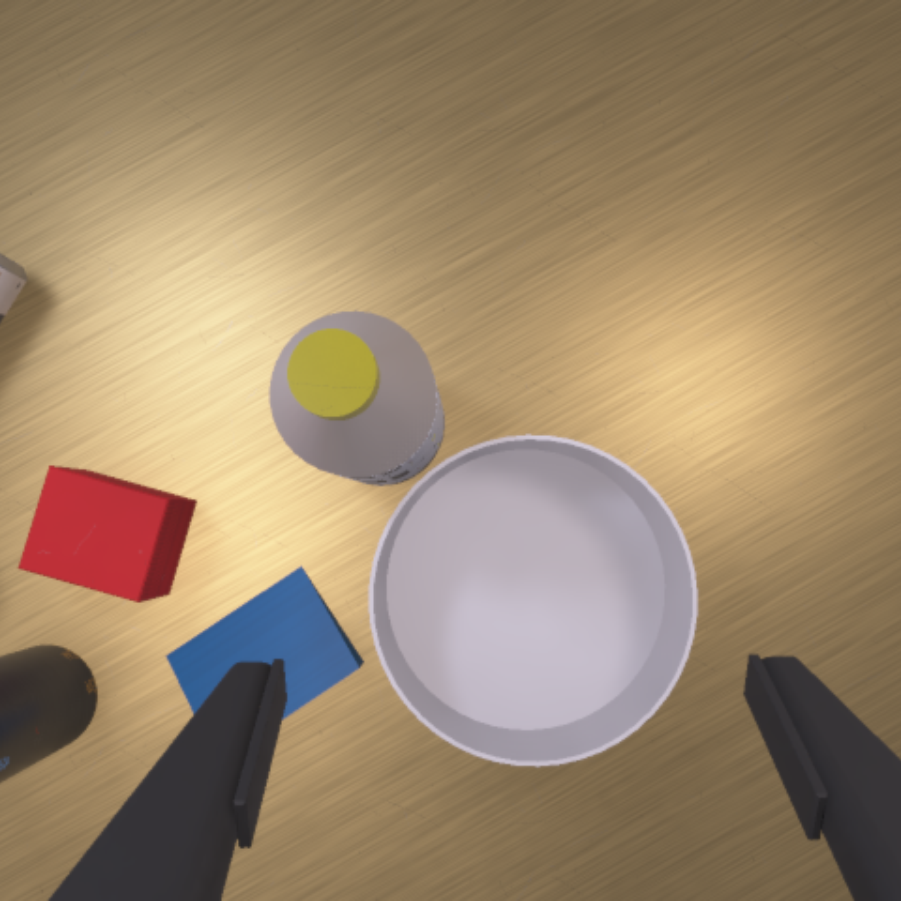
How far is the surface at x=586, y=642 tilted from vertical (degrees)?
90
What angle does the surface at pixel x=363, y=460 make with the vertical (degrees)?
28
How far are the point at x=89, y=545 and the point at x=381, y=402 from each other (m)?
0.191
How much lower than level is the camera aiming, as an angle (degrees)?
86
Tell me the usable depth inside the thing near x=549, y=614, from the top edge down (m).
0.062
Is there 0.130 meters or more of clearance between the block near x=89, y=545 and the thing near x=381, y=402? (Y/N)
N.
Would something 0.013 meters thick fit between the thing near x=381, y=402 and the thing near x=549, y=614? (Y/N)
N.
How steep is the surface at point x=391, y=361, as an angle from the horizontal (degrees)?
62
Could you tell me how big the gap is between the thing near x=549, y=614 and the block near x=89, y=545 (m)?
0.102
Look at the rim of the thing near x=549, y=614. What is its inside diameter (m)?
0.143
